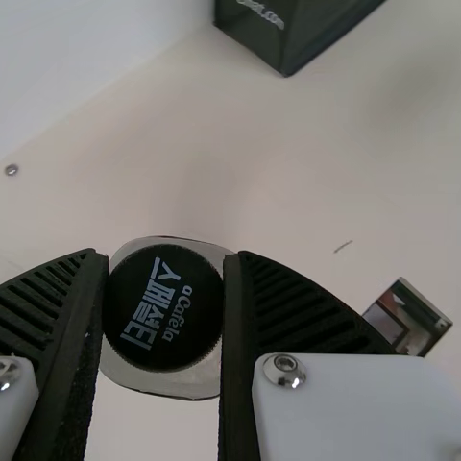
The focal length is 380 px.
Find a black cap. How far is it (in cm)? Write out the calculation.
Location: (165, 290)
Edges: (163, 245), (163, 371)
Size in the image = 371 - 245 = 126 px
Actual size ≈ 3.7 cm
Distance = focal length * actual size / size in the image = 380 * 3.7 / 126 = 11.2 cm
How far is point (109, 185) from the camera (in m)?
0.40
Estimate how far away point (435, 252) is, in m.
0.36
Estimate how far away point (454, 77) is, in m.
0.44
